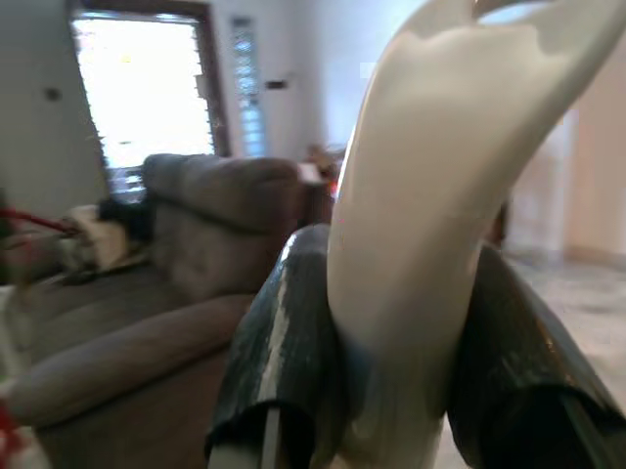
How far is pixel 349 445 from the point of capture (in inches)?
2.76

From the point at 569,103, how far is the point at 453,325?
4.4 centimetres

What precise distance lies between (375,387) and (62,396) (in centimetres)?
103.2

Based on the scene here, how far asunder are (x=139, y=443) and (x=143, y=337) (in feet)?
0.831

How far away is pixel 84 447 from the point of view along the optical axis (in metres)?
0.896

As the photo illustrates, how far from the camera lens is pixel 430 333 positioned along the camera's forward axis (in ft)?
0.191

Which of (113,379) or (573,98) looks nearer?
(573,98)

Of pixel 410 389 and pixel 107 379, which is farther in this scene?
pixel 107 379

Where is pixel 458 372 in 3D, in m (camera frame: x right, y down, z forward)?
(0.023, 0.023, 0.062)

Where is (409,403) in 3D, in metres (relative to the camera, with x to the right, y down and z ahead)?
(0.016, 0.029, 0.065)

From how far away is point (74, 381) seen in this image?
0.883 metres

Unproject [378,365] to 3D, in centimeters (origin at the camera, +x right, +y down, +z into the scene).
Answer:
(1.0, 2.1, 6.2)

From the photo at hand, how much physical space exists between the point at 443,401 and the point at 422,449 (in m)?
0.013

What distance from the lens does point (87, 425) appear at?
0.890 meters

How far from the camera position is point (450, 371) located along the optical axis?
63 mm

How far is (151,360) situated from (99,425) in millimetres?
174

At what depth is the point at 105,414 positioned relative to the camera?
0.907 m

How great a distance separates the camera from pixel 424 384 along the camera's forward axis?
2.48 inches

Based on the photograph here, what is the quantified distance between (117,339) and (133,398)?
6.18 inches

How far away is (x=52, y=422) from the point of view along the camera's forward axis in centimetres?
85.6
